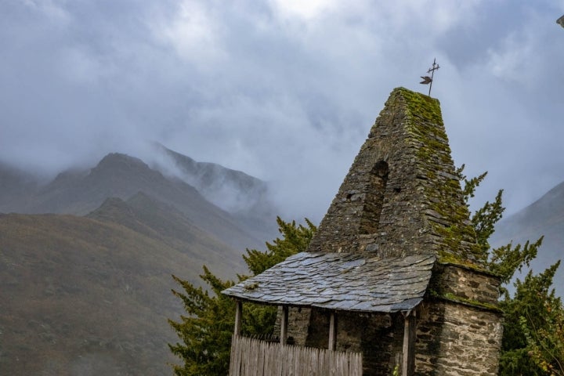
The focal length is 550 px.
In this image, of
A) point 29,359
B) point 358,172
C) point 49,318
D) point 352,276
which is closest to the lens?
point 352,276

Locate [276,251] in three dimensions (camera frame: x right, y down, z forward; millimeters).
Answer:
(-182, 2258, 19516)

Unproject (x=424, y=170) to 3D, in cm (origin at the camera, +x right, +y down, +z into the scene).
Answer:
(288, -35, 1097)

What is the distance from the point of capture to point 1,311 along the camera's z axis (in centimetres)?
7269

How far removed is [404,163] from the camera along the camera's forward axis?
37.1 feet

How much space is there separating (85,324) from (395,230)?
73.5 meters

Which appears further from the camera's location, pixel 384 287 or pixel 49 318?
pixel 49 318

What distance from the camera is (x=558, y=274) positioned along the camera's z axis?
2849 inches

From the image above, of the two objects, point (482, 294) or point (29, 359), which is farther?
point (29, 359)

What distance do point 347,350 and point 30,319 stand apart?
72.1 m

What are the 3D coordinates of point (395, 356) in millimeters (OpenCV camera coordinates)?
(2037, 3003, 9742)

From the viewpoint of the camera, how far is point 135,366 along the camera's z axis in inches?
2603

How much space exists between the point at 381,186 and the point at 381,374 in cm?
427

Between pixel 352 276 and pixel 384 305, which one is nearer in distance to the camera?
pixel 384 305

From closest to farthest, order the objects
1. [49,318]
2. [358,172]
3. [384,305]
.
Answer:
[384,305] → [358,172] → [49,318]

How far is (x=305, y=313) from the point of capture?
12023 mm

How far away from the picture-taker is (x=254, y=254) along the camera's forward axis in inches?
797

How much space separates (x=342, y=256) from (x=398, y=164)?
2.29m

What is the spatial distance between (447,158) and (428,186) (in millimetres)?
1315

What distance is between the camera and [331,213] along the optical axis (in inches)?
512

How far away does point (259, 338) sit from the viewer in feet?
45.3

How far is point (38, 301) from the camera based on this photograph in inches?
3076

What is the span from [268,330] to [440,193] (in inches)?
320
